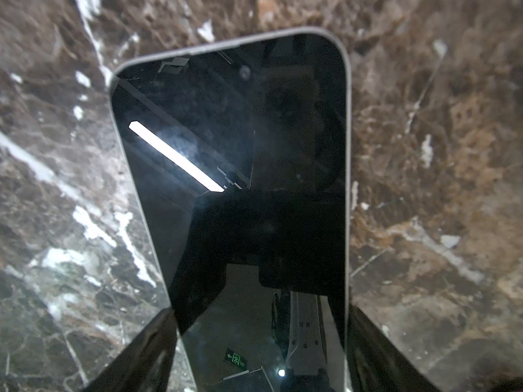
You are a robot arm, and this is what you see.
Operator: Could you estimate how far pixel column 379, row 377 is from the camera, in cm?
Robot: 6.5cm.
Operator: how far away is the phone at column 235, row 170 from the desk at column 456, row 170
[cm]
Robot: 7.7cm.
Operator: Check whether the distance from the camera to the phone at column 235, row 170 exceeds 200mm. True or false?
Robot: False.
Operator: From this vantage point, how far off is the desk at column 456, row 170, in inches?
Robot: 3.0in.
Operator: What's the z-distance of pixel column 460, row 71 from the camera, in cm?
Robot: 6.7cm.
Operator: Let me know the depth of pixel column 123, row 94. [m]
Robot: 0.072m.
